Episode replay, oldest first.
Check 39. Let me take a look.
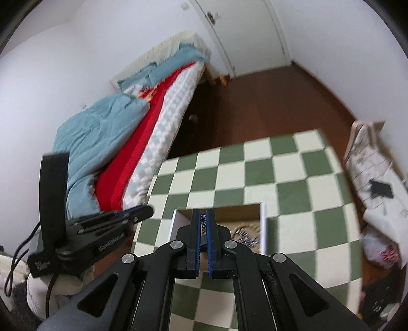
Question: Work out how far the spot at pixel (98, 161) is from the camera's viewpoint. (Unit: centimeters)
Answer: roughly 59.9 cm

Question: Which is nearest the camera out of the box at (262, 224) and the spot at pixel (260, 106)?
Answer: the box at (262, 224)

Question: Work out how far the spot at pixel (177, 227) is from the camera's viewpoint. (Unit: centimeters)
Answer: roughly 29.5 cm

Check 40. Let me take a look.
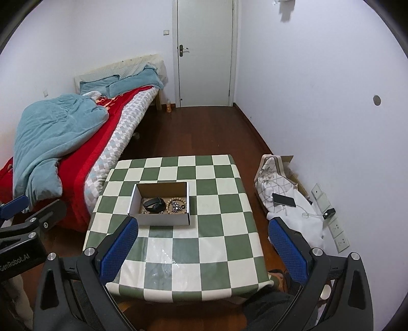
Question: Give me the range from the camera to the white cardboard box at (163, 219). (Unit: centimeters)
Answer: roughly 41.3 cm

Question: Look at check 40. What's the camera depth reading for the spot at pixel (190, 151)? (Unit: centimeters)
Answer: roughly 143.6 cm

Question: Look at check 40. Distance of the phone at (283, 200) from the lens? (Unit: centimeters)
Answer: roughly 78.0 cm

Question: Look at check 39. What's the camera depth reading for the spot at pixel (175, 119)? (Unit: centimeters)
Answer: roughly 77.7 cm

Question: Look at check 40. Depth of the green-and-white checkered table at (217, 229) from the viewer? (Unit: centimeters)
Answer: roughly 43.4 cm

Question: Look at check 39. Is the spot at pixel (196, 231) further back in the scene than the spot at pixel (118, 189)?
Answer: no

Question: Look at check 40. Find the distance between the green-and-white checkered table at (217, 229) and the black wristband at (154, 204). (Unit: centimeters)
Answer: roughly 20.9 cm

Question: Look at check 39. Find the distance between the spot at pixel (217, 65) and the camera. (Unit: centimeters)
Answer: roughly 171.3 cm

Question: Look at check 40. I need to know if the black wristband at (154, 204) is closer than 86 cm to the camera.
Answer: yes

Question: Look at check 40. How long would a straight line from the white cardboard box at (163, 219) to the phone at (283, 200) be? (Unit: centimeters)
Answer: roughly 66.6 cm

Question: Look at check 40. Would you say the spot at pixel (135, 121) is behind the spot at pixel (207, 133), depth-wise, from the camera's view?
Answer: no

